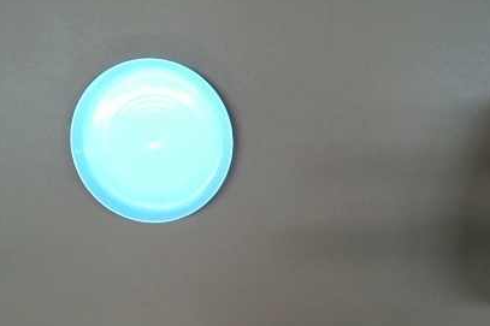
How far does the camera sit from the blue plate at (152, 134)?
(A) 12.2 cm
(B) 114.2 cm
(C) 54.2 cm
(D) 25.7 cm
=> (C) 54.2 cm
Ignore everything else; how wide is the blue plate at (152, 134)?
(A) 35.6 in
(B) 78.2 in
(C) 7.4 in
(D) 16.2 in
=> (C) 7.4 in
